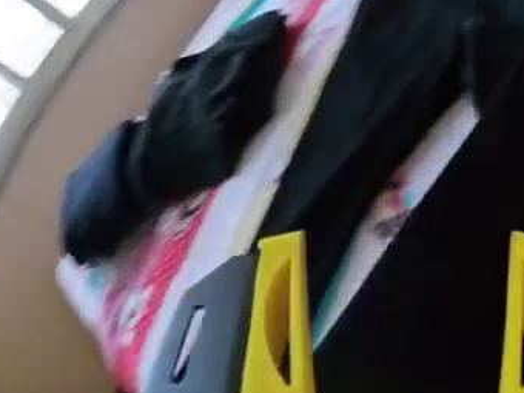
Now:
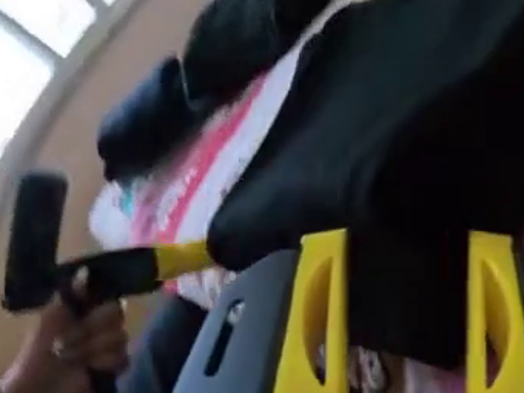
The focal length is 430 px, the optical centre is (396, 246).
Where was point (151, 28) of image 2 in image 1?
[119, 51]
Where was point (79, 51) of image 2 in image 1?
[45, 71]
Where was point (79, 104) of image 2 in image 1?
[49, 127]
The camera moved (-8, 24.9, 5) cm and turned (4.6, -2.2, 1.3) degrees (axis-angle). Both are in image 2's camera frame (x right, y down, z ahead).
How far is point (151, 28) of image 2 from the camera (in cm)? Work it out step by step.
In image 1: (119, 51)
Lens distortion: too large to triangulate
Depth by eye ≈ 157.8 cm
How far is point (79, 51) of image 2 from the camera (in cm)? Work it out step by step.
In image 1: (45, 71)
Lens distortion: too large to triangulate
Depth by eye ≈ 148.2 cm
